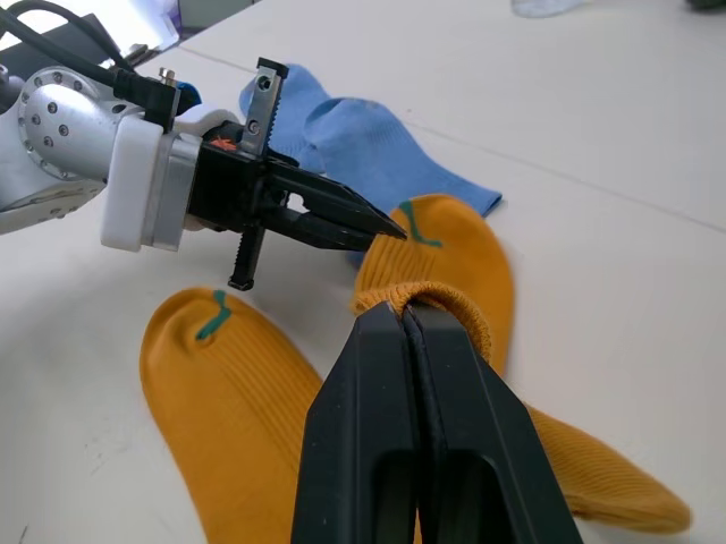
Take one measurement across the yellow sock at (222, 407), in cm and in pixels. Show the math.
True span ≈ 11.1 cm
Edge pixels: (200, 520), (243, 304)
Span in the image = √((243 − 200)² + (520 − 304)²) = 220 px
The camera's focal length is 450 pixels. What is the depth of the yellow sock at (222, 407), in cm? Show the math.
Depth = focal length × true span ÷ span in the image = 450 × 11.1 ÷ 220 = 22.7 cm
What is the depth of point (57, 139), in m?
0.219
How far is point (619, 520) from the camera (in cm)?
14.8
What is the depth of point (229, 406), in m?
0.213
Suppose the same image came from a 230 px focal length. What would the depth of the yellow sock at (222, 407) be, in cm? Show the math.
Depth = focal length × true span ÷ span in the image = 230 × 11.1 ÷ 220 = 11.6 cm
